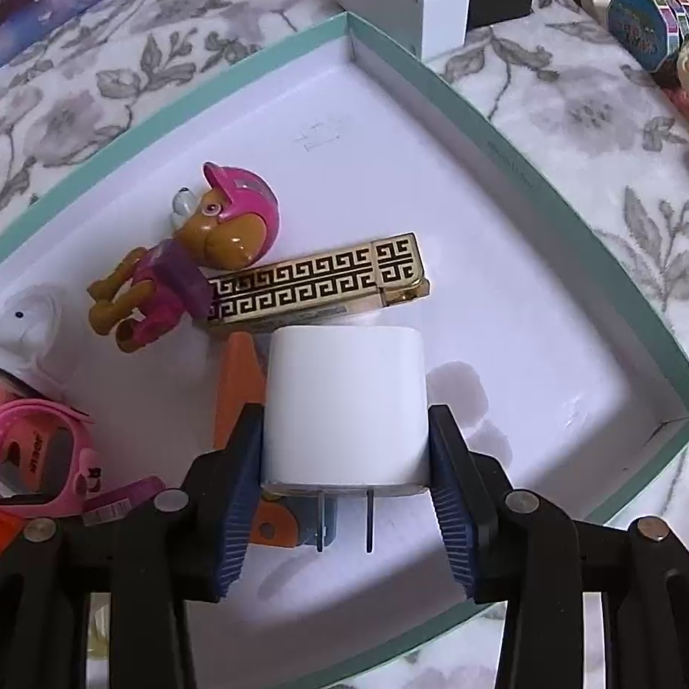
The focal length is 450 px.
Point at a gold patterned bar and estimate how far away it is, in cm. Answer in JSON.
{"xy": [324, 278], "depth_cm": 15.7}
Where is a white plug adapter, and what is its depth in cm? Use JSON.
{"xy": [343, 410], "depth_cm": 10.4}
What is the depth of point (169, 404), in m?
0.165
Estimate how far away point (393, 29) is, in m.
0.204
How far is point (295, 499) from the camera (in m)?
0.127
